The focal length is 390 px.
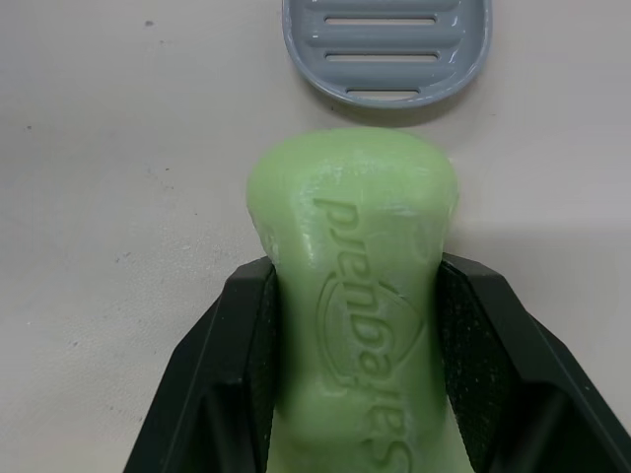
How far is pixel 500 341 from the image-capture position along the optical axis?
0.203ft

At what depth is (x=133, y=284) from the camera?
105 millimetres

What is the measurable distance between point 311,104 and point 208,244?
0.161 feet

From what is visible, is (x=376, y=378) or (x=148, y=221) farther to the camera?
(x=148, y=221)

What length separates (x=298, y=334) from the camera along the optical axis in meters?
0.08

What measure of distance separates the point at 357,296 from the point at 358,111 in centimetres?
5.6

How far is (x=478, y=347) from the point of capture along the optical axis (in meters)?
0.07

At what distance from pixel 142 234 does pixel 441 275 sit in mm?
79

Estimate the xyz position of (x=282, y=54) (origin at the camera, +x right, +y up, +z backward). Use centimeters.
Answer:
(-1.1, 5.5, -11.5)

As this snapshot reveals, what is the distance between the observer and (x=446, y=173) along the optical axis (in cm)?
9.3

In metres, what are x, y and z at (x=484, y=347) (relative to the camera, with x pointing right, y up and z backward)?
(0.028, -0.019, -0.065)

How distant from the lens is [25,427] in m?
0.10

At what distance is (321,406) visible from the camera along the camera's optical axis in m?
0.08

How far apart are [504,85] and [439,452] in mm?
100

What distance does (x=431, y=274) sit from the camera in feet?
0.27

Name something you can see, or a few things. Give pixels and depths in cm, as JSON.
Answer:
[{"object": "green soap bar", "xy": [354, 228], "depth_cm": 8.1}]
